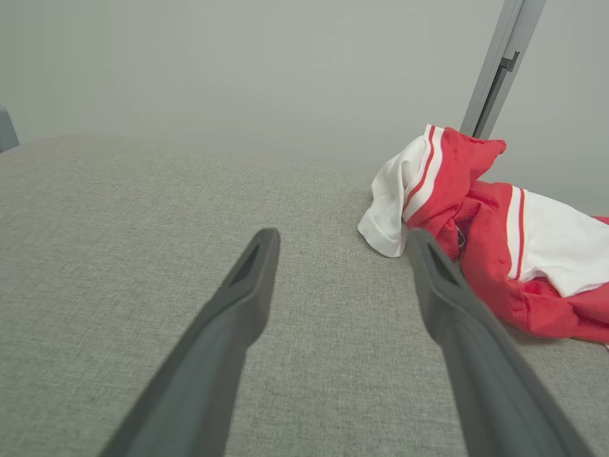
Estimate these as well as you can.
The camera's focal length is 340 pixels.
<question>Distance of pixel column 366, row 21 from the lens? Reply in plain English.</question>
<answer>56.0cm, roughly.</answer>
<question>Distance of pixel column 479, row 273 from the lens? Reply in plain English.</question>
<answer>21.8cm, roughly.</answer>
<question>Distance of pixel column 36, row 392 from the lens? Reply in plain English.</question>
<answer>18.5cm, roughly.</answer>
<question>Distance of pixel column 402, row 187 from the lens? Reply in plain English.</question>
<answer>24.4cm, roughly.</answer>
